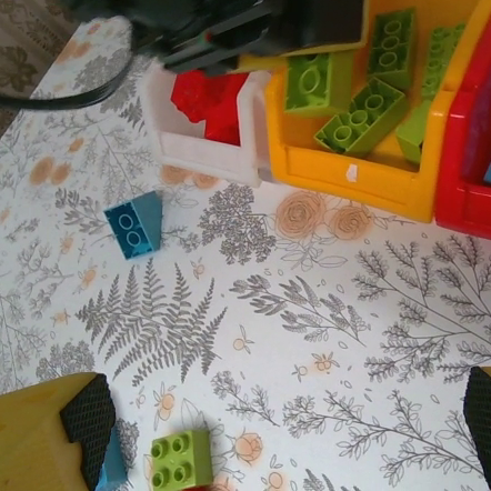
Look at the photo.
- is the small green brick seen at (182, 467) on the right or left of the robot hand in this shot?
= left
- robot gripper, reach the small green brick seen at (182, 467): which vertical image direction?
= down
